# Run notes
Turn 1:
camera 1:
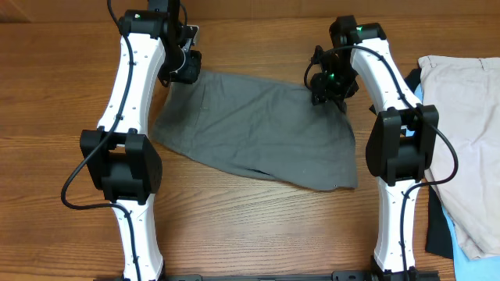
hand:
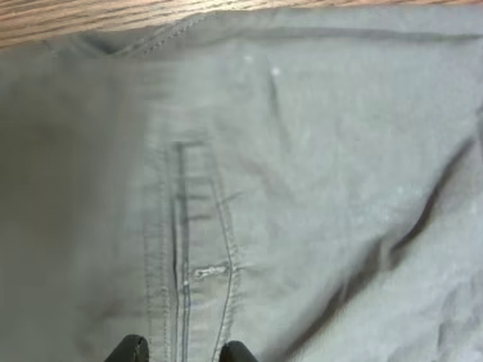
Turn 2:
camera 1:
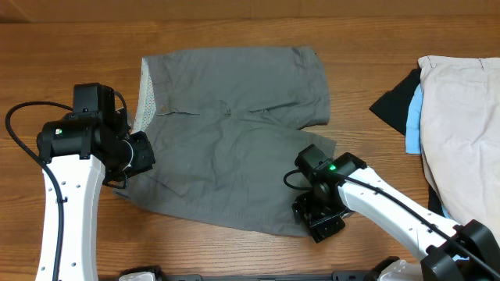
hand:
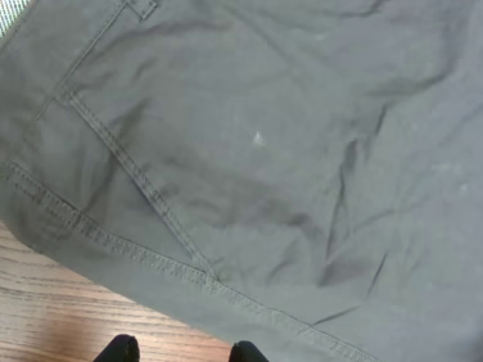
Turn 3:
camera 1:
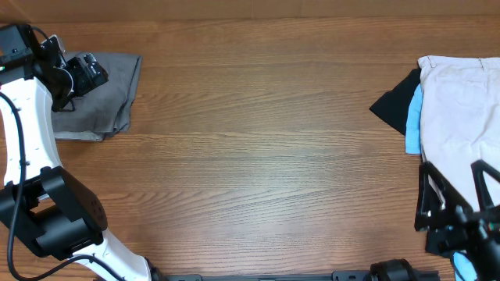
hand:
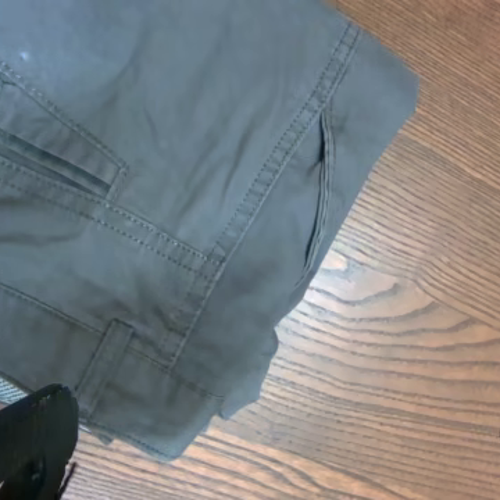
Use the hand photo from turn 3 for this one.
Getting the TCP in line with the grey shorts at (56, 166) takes 110 millimetres left and 16 millimetres up.
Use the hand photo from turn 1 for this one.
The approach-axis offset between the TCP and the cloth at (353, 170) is 136 millimetres.
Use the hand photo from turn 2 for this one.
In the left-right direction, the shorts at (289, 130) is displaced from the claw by 64 millimetres right.
